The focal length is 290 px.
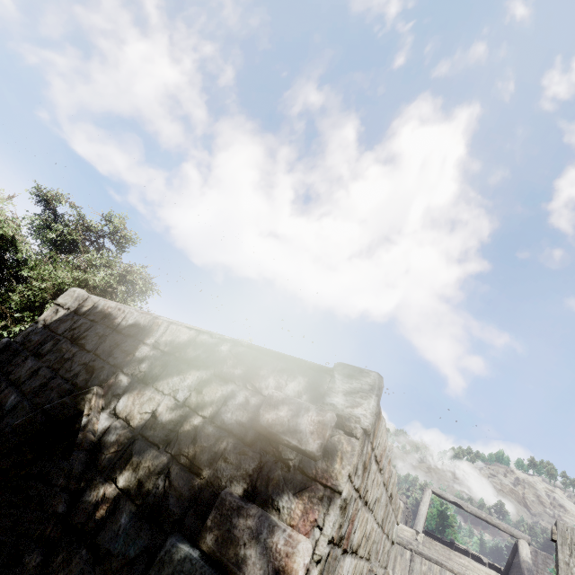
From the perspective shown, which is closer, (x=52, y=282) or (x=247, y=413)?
(x=247, y=413)

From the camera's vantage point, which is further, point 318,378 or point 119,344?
point 119,344

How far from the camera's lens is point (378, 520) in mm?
3873

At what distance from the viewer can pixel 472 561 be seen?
12.7m

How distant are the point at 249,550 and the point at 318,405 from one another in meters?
1.09

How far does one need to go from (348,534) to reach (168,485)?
1.59 metres

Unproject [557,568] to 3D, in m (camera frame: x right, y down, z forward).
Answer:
(4.10, 4.27, 4.37)

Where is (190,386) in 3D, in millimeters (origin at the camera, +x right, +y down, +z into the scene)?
(-1065, 1084, 3141)

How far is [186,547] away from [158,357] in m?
2.03

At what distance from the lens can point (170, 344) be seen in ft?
12.1

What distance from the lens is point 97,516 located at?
8.14 feet

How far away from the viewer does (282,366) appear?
2965 millimetres

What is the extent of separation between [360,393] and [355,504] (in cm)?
99

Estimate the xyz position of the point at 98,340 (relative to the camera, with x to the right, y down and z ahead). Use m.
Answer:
(-2.78, 0.78, 4.22)

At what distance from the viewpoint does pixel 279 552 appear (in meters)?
1.90

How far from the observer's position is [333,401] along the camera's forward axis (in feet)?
8.32

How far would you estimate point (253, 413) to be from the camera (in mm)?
2699

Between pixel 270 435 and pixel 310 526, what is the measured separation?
26.9 inches

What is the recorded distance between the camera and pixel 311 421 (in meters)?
2.43

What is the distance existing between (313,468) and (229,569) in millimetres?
817

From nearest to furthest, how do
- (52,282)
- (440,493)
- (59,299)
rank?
(59,299) < (52,282) < (440,493)

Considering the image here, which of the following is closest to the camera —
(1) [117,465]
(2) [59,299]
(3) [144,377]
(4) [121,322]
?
(1) [117,465]

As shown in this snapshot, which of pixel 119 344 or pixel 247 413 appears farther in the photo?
pixel 119 344
